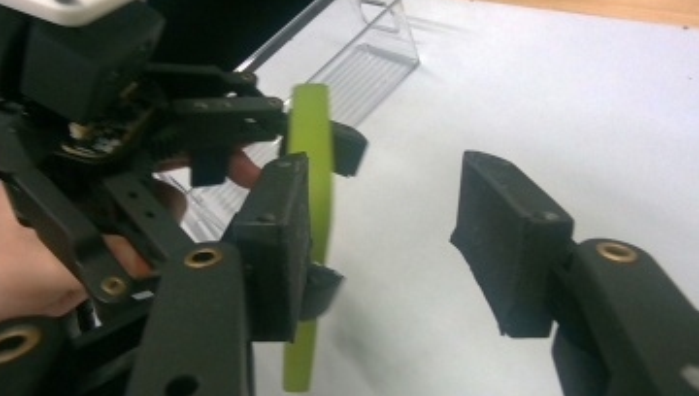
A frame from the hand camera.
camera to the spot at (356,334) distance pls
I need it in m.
I'd estimate 0.279 m.

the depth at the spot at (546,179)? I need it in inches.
Around 11.5 in.

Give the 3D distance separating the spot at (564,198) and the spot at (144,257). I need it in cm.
That's roughly 25.2 cm.

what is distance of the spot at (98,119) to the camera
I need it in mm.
I'd say 156 mm.

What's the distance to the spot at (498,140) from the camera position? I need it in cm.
The camera is 32.7 cm from the spot at (498,140).

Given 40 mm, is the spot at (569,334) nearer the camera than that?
no

